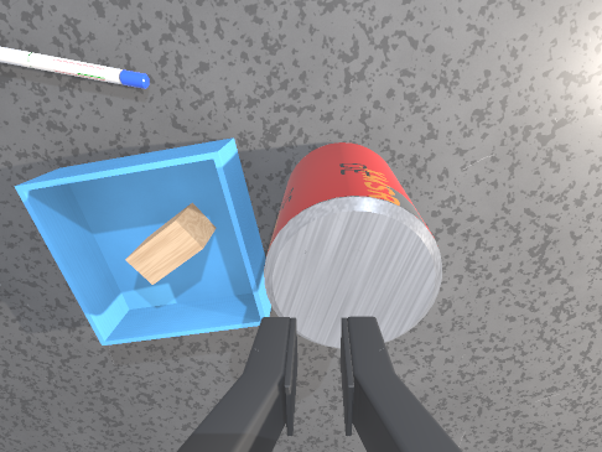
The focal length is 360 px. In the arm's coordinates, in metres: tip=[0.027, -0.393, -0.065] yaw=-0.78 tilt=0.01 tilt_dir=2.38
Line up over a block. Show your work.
Block: at (172, 244)
Going straight down, the gripper lands at: (319, 291)
Error right in the picture ~ -0.092 m
Error up in the picture ~ -0.016 m, after correcting for the viewing angle (in raw pixels, the point is above the landing spot)
Picture right, in the arm's axes = (cos(yaw), sin(yaw)) = (cos(-0.78), sin(-0.78)) = (0.711, -0.703)
Picture up, in the arm's axes = (-sin(yaw), cos(yaw)) = (0.703, 0.711)
Move = error right * picture right + error up * picture up = -0.092 * (0.711, -0.703) + (-0.016) * (0.703, 0.711) = (-0.077, 0.053) m
Target = tip + move = (0.027, -0.393) + (-0.077, 0.053) = (-0.050, -0.340) m
Length of the move = sqrt((-0.077)**2 + 0.053**2) = 0.093 m
Lined up before moving (within 0.02 m)? 0.093 >= 0.02, so no
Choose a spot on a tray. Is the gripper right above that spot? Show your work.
Tray: at (134, 212)
Going straight down, the gripper lands at: (319, 291)
Error right in the picture ~ -0.128 m
Error up in the picture ~ -0.007 m, after correcting for the viewing angle (in raw pixels, the point is above the landing spot)
Picture right, in the arm's axes = (cos(yaw), sin(yaw)) = (cos(-0.78), sin(-0.78)) = (0.711, -0.703)
Picture up, in the arm's axes = (-sin(yaw), cos(yaw)) = (0.703, 0.711)
Move = error right * picture right + error up * picture up = -0.128 * (0.711, -0.703) + (-0.007) * (0.703, 0.711) = (-0.096, 0.085) m
Target = tip + move = (0.027, -0.393) + (-0.096, 0.085) = (-0.069, -0.308) m
Length of the move = sqrt((-0.096)**2 + 0.085**2) = 0.128 m
Lined up (within 0.02 m)? 0.128 >= 0.02, so no
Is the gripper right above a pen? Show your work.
Pen: at (73, 67)
Going straight down, the gripper lands at: (319, 291)
Error right in the picture ~ -0.140 m
Error up in the picture ~ 0.083 m
Picture right, in the arm's axes = (cos(yaw), sin(yaw)) = (cos(-0.78), sin(-0.78)) = (0.711, -0.703)
Picture up, in the arm's axes = (-sin(yaw), cos(yaw)) = (0.703, 0.711)
Move = error right * picture right + error up * picture up = -0.140 * (0.711, -0.703) + 0.083 * (0.703, 0.711) = (-0.041, 0.157) m
Target = tip + move = (0.027, -0.393) + (-0.041, 0.157) = (-0.014, -0.236) m
Length of the move = sqrt((-0.041)**2 + 0.157**2) = 0.162 m
Lined up (within 0.02 m)? 0.162 >= 0.02, so no
